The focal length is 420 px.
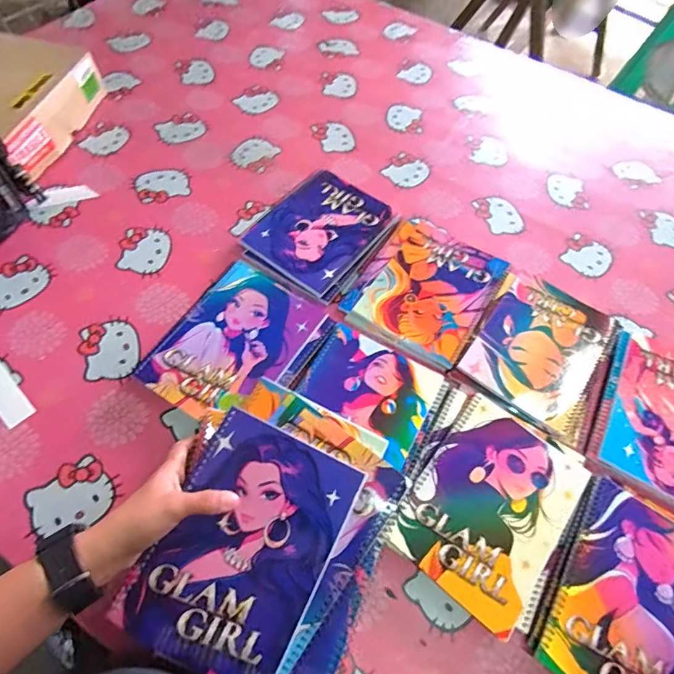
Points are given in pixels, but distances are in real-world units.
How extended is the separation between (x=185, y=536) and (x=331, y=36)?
998 mm

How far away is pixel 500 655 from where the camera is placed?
40.2 centimetres

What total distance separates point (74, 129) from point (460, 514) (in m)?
0.813

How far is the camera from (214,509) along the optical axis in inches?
14.61

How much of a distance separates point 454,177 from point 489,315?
0.947 ft

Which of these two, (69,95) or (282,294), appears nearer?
(282,294)

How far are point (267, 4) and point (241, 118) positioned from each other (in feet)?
1.322

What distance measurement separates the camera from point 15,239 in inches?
23.07

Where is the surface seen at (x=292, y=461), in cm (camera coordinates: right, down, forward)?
(-4.2, 11.9, 40.0)

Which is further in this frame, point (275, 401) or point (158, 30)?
point (158, 30)

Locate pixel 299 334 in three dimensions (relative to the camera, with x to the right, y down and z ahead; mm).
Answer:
(-48, -4, 535)

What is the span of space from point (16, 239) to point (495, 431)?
0.683 meters

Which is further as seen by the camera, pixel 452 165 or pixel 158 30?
pixel 158 30

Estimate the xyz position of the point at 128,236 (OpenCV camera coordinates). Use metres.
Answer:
(-0.300, -0.145, 0.607)

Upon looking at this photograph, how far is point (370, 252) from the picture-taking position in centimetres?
60.8

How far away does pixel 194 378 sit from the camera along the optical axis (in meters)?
0.496

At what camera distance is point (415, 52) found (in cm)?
89.9

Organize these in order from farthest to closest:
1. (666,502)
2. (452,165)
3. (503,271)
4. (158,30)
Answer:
(158,30) > (452,165) > (503,271) > (666,502)

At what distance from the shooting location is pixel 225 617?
353 millimetres

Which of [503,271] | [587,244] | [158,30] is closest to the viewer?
[503,271]

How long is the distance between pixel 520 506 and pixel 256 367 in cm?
33.2

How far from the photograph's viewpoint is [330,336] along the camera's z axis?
1.756 ft

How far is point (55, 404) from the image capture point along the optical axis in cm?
48.9
